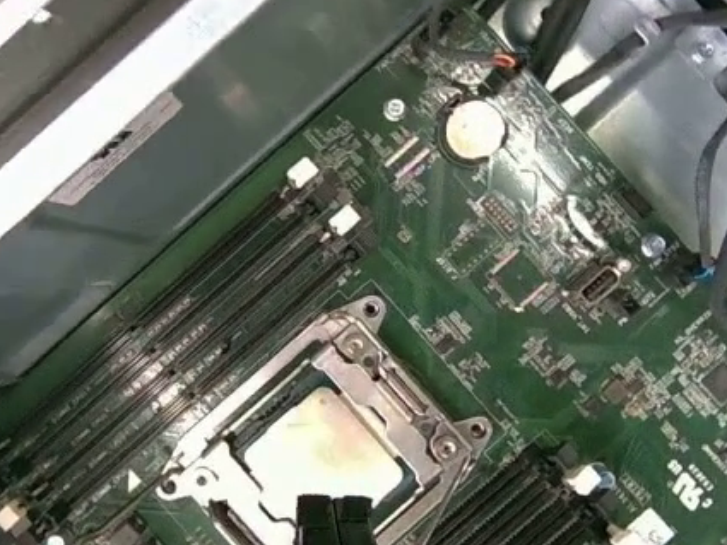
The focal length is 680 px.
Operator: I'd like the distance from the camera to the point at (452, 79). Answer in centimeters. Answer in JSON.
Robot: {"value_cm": 23.9}
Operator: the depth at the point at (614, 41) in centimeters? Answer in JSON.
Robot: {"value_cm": 26.1}
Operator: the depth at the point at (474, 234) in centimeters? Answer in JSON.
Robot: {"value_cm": 24.0}
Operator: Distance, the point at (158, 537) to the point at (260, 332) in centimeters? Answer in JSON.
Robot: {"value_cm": 8.1}
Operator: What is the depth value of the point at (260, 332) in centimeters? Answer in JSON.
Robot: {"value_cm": 23.2}
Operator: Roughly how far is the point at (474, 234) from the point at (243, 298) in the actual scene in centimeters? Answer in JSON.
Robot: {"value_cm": 8.3}
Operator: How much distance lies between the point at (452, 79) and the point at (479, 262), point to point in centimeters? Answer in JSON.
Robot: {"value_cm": 6.4}
